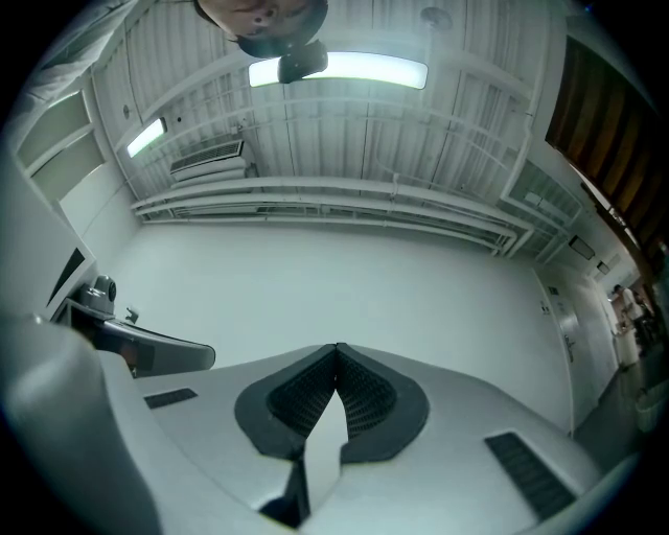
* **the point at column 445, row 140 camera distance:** 98.7 cm.
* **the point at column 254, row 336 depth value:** 89.5 cm.
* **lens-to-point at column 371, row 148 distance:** 120.2 cm.
